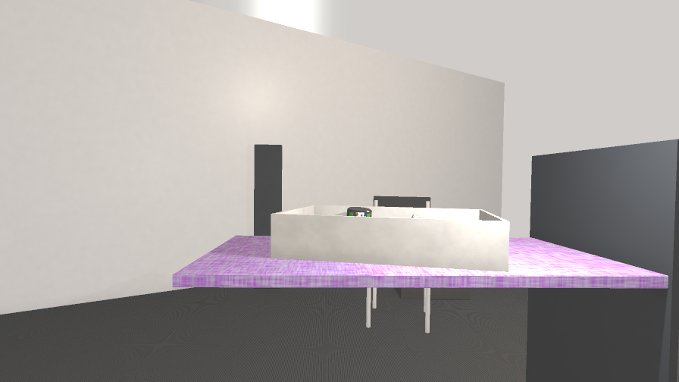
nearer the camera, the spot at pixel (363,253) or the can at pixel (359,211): the spot at pixel (363,253)
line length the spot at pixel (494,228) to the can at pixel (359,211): 0.46 m
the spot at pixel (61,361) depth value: 1.96 m
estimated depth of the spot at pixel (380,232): 0.95 m
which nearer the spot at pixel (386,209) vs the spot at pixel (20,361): the spot at pixel (386,209)
